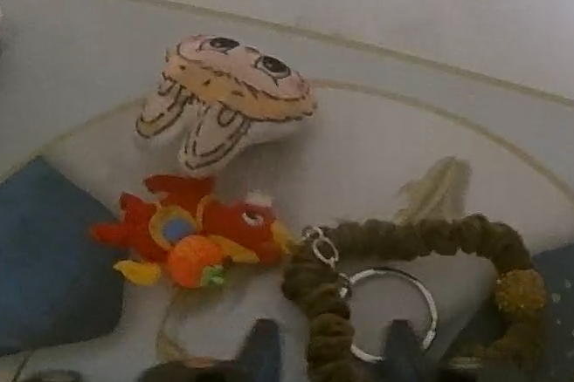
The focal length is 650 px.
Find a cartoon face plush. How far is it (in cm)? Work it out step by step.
Position in the image: (225, 94)
Edge pixels: (160, 82), (283, 137)
Span in the image = sqrt((283 - 160)^2 + (137 - 82)^2) = 135 px
Real span ≈ 4.3 cm
Distance from the camera = focal length * real span / span in the image = 650 * 4.3 / 135 = 20.7 cm
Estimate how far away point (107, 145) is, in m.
0.215
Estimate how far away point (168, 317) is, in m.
0.182
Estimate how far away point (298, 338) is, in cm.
17.9
